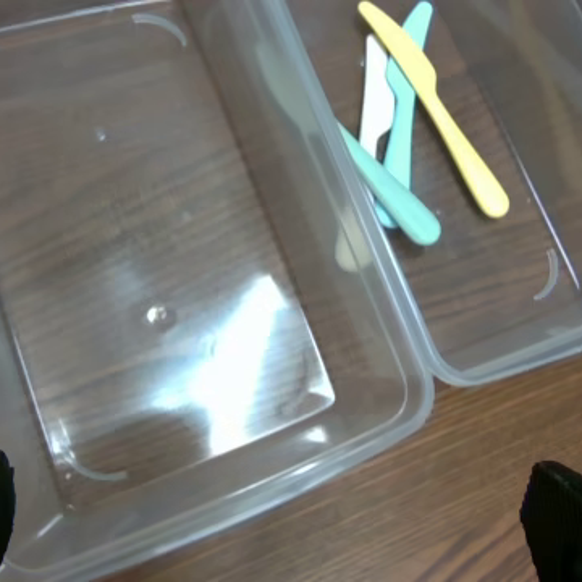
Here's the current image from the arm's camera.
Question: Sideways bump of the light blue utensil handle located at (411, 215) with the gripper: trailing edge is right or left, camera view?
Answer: Left

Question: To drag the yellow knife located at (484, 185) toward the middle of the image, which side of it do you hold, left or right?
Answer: Left

